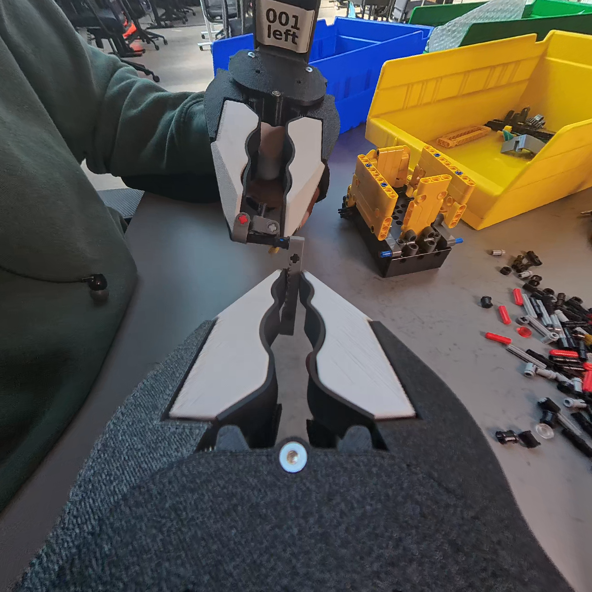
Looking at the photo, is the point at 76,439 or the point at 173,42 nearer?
the point at 76,439

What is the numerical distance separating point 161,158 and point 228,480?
0.352m

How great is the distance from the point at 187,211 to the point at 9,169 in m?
0.153

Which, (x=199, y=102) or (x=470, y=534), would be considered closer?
(x=470, y=534)

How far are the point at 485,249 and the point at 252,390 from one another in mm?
280

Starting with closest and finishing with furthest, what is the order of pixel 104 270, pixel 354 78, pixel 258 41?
1. pixel 258 41
2. pixel 104 270
3. pixel 354 78

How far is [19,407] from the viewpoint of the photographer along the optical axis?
0.152 m

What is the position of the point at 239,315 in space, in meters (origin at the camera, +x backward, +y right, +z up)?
(-0.098, -0.022, -0.008)

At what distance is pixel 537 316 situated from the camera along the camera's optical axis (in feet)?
0.657

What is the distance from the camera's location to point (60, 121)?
0.250 metres

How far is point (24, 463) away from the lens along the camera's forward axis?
149 millimetres

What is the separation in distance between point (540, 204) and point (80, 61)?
0.502 m

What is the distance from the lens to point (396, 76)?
0.987 ft

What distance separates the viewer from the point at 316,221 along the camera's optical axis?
28.5cm

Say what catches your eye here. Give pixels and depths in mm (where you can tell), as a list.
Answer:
- grey toothed bar (293, 278): 136 mm
- yellow bin (499, 96): 378 mm
- grey table (400, 314): 209 mm
- yellow-and-black block model (403, 205)

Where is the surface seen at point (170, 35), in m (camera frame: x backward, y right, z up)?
(-4.125, -2.087, 4.319)

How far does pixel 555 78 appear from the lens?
35.2 centimetres

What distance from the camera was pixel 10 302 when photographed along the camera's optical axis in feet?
0.508
